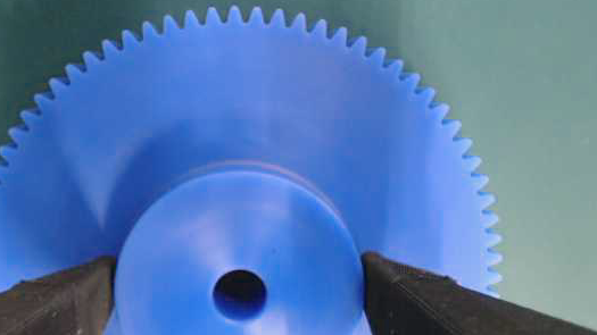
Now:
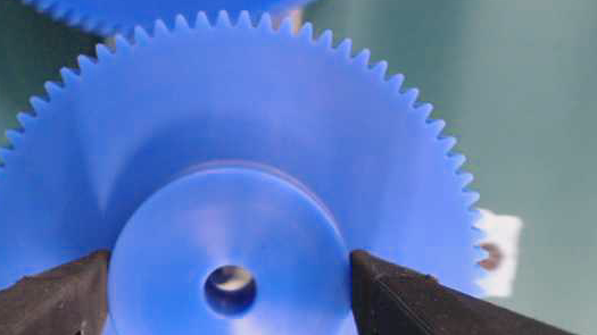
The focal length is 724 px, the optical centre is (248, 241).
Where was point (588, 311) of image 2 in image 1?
hidden
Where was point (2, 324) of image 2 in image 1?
on the gripper
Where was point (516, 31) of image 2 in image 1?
out of view
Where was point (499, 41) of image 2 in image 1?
out of view
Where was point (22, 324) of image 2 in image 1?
on the gripper
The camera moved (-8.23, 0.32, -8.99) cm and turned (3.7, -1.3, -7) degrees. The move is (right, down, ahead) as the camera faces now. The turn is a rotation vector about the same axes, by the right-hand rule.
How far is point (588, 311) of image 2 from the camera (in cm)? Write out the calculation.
Same point in image 1: hidden, so can't triangulate
Depth ≈ 28.4 cm
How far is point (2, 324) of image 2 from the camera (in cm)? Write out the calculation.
Same point in image 1: it moves with the camera, so can't triangulate
Depth ≈ 11.3 cm
